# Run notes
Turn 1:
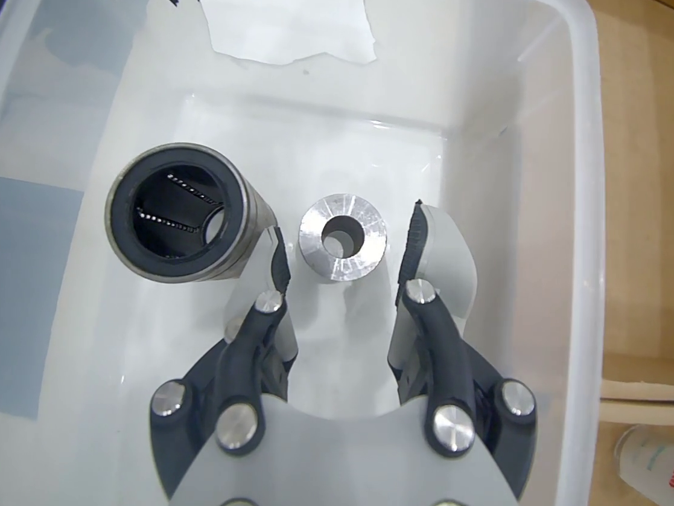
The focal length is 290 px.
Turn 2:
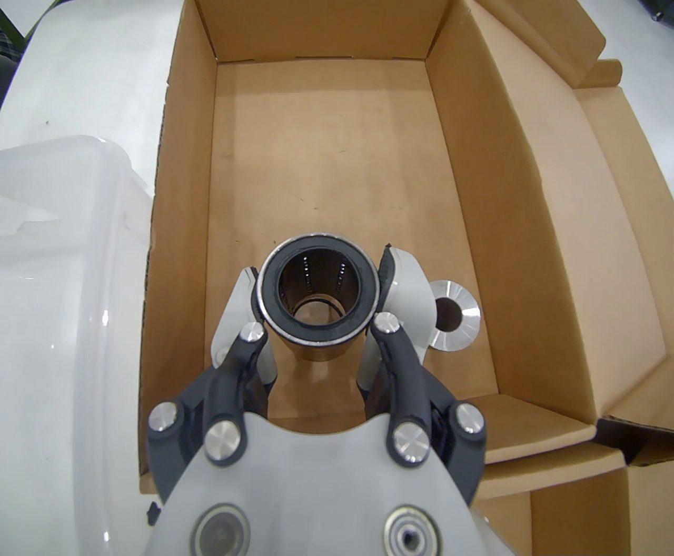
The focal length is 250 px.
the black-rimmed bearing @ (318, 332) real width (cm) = 5.2
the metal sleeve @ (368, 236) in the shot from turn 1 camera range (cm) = 12.6
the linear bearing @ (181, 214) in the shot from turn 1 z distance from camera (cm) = 13.7
